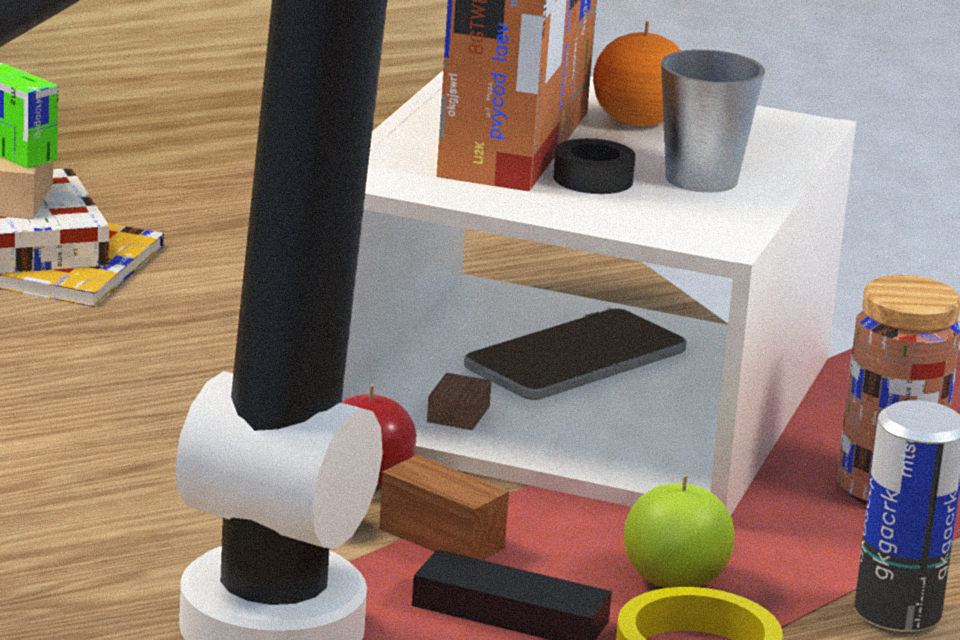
What's the range from the camera to pixel (705, 291)?
roughly 4.06 m
Say whether pixel (712, 281) sits closer to the lens than the block @ (459, 401) does. Yes or no?
no
distance from camera to the can @ (909, 517)?
roughly 1.87 m
